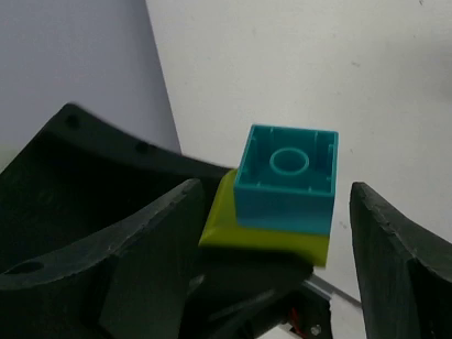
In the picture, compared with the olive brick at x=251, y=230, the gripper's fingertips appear higher.
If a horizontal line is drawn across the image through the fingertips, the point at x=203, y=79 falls above it.
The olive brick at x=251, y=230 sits 1.5 cm from the gripper's fingertips.
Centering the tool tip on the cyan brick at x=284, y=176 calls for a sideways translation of 0.3 cm to the right.
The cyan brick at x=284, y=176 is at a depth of 14.1 cm.
